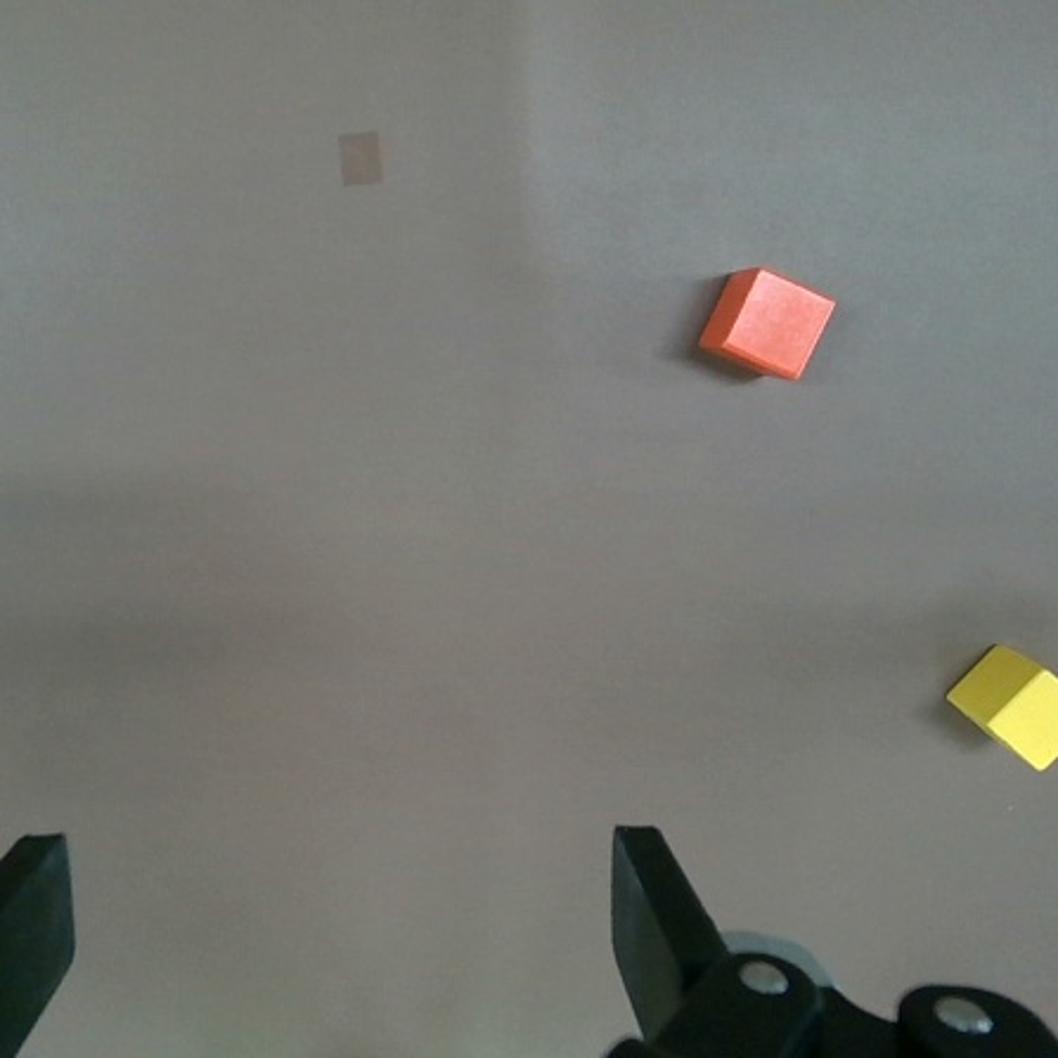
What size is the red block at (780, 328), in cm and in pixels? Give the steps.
Actual span ≈ 5.8 cm
Edges: (721, 301), (815, 345)
Apparent span = √((815 − 721)² + (345 − 301)²) = 104 px
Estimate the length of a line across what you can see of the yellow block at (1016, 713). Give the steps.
Actual span ≈ 5.0 cm
Edges: (997, 737), (1049, 673)
Apparent span = √((1049 − 997)² + (737 − 673)²) = 82 px
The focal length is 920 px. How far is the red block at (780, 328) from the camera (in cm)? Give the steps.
Distance = focal length × actual span / apparent span = 920 × 5.8 / 104 = 51.3 cm
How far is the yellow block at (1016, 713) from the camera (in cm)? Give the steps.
Distance = focal length × actual span / apparent span = 920 × 5.0 / 82 = 56.1 cm
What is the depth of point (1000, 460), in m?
0.578
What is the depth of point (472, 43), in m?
0.533
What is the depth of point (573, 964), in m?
0.644
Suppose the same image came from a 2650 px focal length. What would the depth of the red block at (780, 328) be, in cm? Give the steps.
Distance = focal length × actual span / apparent span = 2650 × 5.8 / 104 = 147.8 cm
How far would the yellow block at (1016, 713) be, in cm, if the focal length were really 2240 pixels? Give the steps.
Distance = focal length × actual span / apparent span = 2240 × 5.0 / 82 = 136.6 cm
